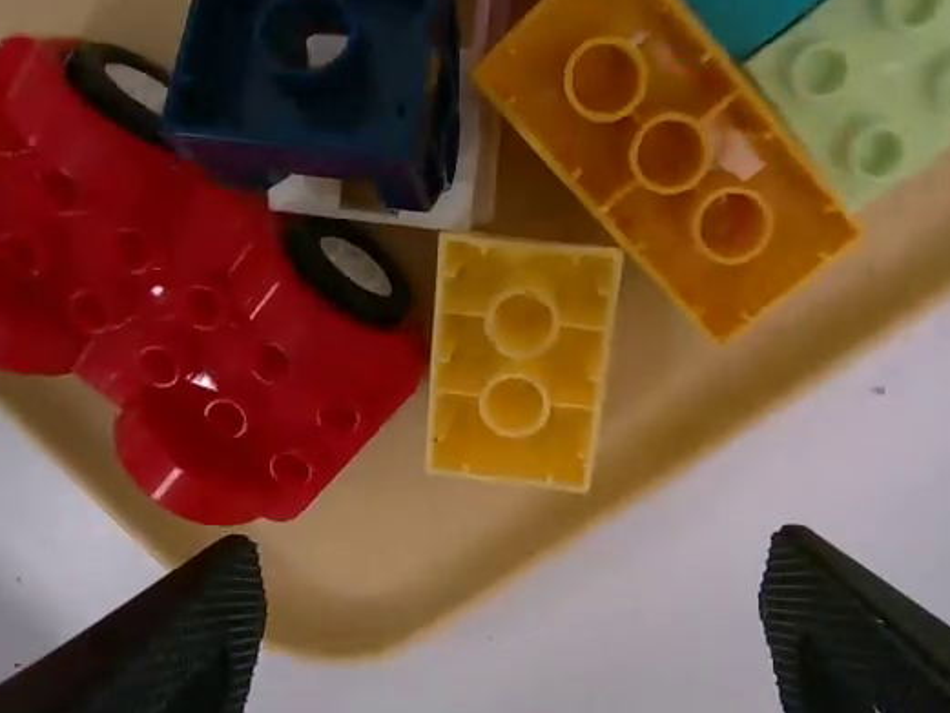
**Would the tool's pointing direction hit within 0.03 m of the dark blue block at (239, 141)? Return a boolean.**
False

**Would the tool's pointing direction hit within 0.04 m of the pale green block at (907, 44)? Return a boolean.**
False

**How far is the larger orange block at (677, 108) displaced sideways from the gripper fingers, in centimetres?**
Right: 2.7 cm.

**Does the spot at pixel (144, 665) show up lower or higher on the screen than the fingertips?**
Lower.

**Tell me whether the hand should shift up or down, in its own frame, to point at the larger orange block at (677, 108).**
Up.

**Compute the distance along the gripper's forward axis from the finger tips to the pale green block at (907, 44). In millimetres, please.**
Around 46 mm.

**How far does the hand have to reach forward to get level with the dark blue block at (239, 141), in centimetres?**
Around 2.4 cm.

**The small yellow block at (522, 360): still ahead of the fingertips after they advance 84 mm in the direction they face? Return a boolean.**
False

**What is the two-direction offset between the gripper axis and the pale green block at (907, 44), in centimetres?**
Right: 6.1 cm, up: 6.2 cm.

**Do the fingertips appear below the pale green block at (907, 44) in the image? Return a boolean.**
True.

